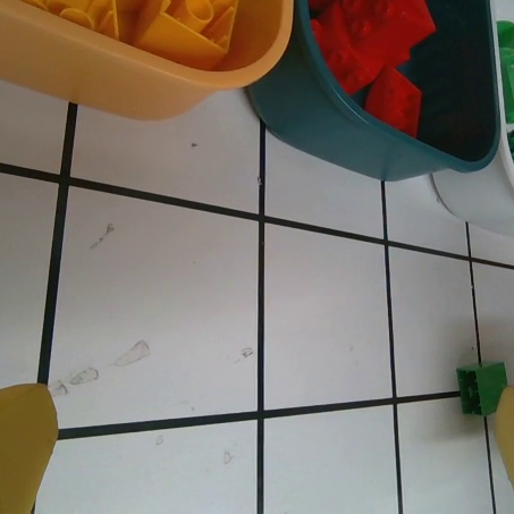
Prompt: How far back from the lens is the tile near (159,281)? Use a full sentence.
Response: Along the camera's viewing axis, the tile near (159,281) is 202 millimeters out.

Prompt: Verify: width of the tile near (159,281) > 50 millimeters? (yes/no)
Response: Yes

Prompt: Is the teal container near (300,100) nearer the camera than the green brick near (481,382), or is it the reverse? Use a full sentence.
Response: The teal container near (300,100) and the green brick near (481,382) differ in depth, and the closer of them is the teal container.

